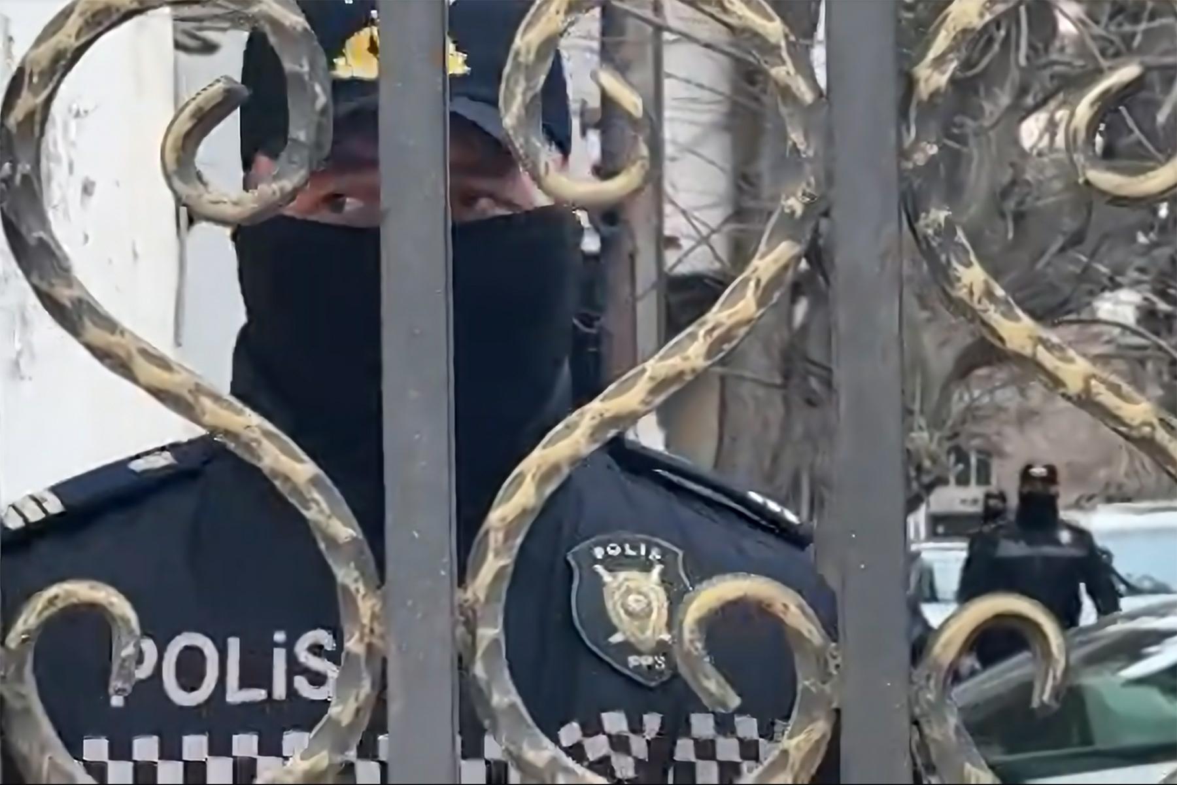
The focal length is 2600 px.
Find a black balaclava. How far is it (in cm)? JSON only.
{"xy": [344, 346], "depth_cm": 144.9}
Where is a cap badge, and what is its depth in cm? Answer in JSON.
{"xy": [370, 55], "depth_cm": 130.4}
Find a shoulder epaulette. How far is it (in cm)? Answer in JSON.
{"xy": [713, 491], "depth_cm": 150.1}
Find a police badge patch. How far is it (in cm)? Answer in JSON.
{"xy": [629, 602], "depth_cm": 141.4}
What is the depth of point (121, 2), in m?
1.043
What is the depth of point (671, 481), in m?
1.486
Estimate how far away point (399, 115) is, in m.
1.042
